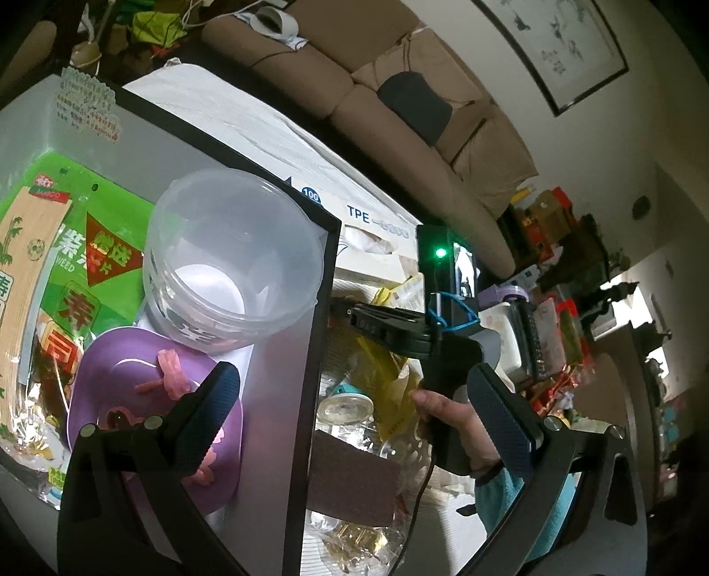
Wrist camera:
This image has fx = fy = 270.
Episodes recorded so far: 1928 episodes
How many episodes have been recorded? 1928 episodes have been recorded so far.
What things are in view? A purple bowl with pink items, a clear plastic tub, a green package, a brown sofa, a framed picture and a hand holding a black device are in view.
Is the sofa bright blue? No, it's brown.
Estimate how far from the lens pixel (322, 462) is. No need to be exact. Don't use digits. eighteen centimetres
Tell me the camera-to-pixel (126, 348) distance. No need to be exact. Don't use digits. fourteen centimetres
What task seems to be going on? Handling small pink toys with grippers
